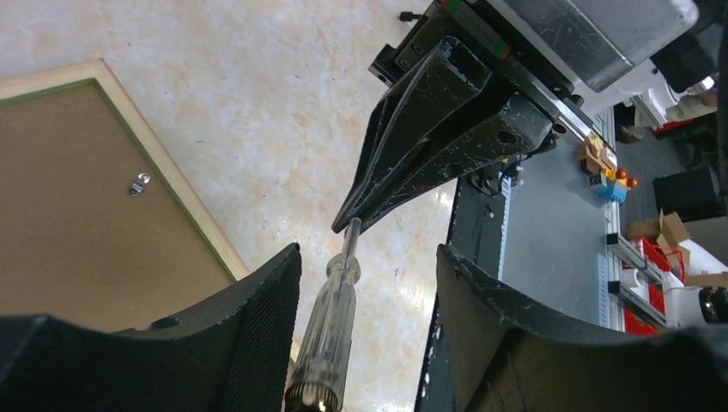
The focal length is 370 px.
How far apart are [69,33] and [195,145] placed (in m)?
0.14

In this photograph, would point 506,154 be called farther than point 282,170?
No

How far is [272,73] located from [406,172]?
0.33 metres

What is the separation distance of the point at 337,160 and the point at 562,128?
34.7cm

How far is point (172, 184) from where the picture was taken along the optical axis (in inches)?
13.21

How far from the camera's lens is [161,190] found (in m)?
0.33

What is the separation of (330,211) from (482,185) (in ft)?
1.01

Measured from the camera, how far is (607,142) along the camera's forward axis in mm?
1001

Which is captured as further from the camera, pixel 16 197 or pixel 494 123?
pixel 16 197

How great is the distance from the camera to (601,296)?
0.82 metres

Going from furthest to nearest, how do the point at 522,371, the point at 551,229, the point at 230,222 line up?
the point at 551,229
the point at 230,222
the point at 522,371

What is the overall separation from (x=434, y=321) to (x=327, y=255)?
189mm

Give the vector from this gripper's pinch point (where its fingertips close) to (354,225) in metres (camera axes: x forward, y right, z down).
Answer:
(0.045, -0.008, -0.009)

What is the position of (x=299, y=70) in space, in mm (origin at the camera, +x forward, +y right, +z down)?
(472, -91, -173)

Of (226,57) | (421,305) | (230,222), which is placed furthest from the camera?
(421,305)

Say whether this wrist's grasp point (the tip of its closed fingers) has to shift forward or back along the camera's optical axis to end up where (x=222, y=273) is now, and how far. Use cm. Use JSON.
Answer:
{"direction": "forward", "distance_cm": 20.2}

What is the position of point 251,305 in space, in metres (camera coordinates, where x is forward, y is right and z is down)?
(0.086, -0.028, 0.023)

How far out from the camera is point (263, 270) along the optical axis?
113 mm

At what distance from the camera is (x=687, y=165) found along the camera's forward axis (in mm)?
3964

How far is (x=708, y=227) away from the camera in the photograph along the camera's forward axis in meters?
2.86

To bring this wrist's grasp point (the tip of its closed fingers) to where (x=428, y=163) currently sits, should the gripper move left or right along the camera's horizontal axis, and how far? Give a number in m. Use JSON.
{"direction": "right", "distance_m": 0.027}

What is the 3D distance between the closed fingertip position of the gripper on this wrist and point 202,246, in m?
0.25

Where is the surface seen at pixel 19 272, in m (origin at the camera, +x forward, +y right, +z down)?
(0.266, -0.254, 0.048)

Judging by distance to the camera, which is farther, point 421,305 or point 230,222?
point 421,305

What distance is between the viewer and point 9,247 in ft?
0.87

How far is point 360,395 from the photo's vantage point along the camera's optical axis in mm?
419

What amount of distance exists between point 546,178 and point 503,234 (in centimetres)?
22.9
